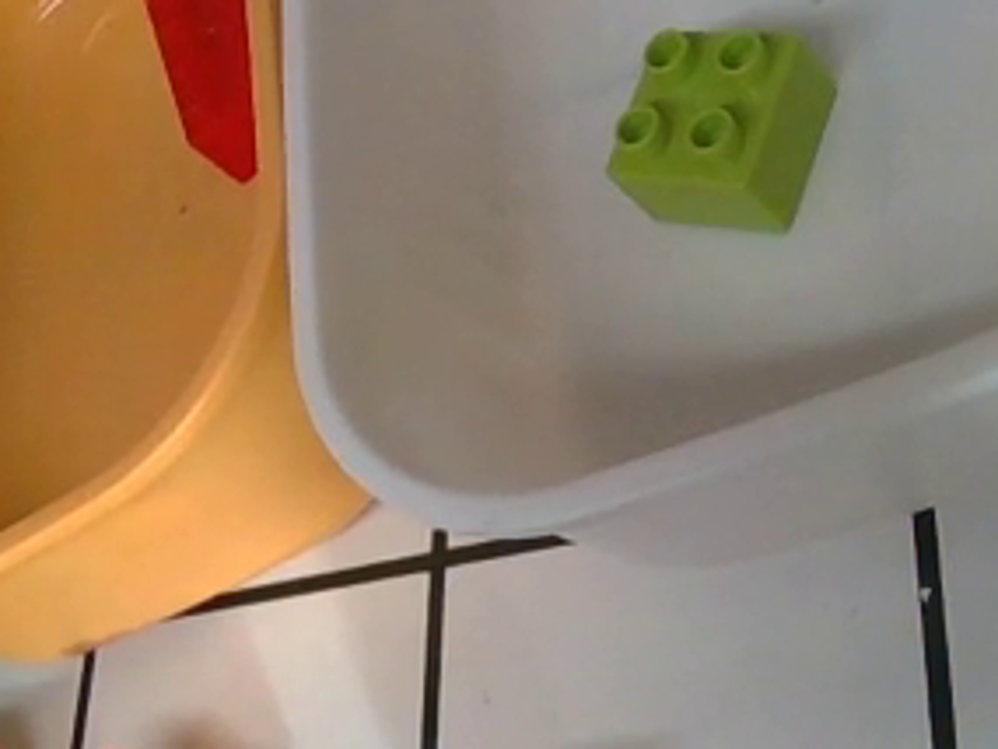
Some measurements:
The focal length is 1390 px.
The orange tub located at (15, 421) gets reached by a sideways scan starting at the image centre if the scan goes which way, right or left?
Answer: Left.
If this photo were rotated 90 degrees counterclockwise, would the small lime brick located at (716, 141) end up nearer the bottom or top?
Answer: Top.
